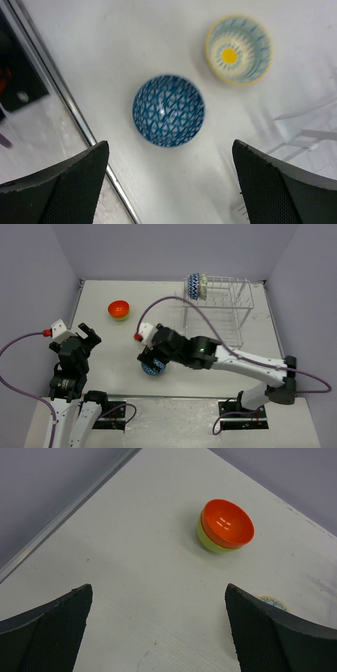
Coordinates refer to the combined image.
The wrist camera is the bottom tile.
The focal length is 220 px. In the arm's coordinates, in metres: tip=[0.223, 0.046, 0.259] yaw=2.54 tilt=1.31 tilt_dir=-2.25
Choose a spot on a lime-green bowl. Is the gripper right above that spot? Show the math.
Lime-green bowl: pixel (208, 541)
Going straight down, the gripper lands at: (120, 642)
Offset right in the image ≈ 0.149 m
Offset up in the image ≈ 0.186 m
Image right, in the arm's axes = (cos(yaw), sin(yaw)) = (cos(2.54), sin(2.54)) = (-0.824, 0.566)
Image up, in the arm's axes = (-sin(yaw), cos(yaw)) = (-0.566, -0.824)
Move = offset right * image right + offset up * image up = 0.149 * (-0.824, 0.566) + 0.186 * (-0.566, -0.824) = (-0.228, -0.069) m
Goal = tip + move = (0.223, 0.046) + (-0.228, -0.069) = (-0.005, -0.023) m
Distance to move = sqrt((-0.228)^2 + (-0.069)^2) = 0.238 m
Lined up (within 0.02 m)? 0.238 >= 0.02, so no
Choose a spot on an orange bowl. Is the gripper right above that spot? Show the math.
Orange bowl: pixel (228, 522)
Going straight down, the gripper lands at: (120, 642)
Offset right in the image ≈ 0.199 m
Offset up in the image ≈ 0.241 m
Image right, in the arm's axes = (cos(yaw), sin(yaw)) = (cos(2.54), sin(2.54)) = (-0.824, 0.566)
Image up, in the arm's axes = (-sin(yaw), cos(yaw)) = (-0.566, -0.824)
Move = offset right * image right + offset up * image up = 0.199 * (-0.824, 0.566) + 0.241 * (-0.566, -0.824) = (-0.300, -0.086) m
Goal = tip + move = (0.223, 0.046) + (-0.300, -0.086) = (-0.077, -0.040) m
Distance to move = sqrt((-0.300)^2 + (-0.086)^2) = 0.312 m
Lined up (within 0.02 m)? 0.312 >= 0.02, so no
